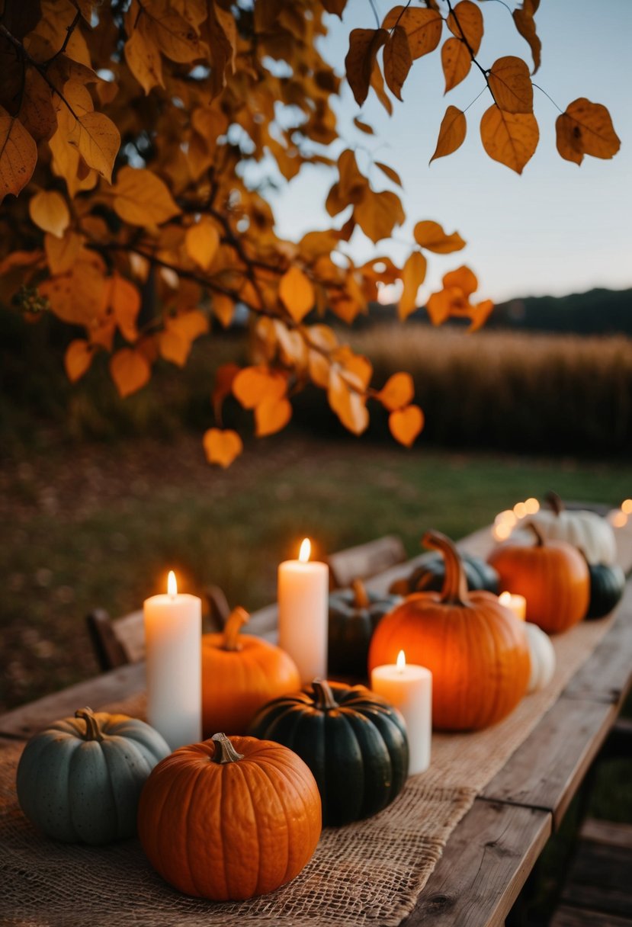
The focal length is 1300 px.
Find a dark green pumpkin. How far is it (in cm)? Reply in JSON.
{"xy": [341, 745], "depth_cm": 136.1}
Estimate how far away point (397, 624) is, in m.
1.641
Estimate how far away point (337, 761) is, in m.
1.352
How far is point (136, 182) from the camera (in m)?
1.472
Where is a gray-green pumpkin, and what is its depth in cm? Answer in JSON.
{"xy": [87, 775], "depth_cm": 130.6}
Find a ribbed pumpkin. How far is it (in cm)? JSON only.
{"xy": [458, 646], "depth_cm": 160.4}
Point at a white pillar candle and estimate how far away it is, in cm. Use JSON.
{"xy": [174, 664], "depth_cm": 144.4}
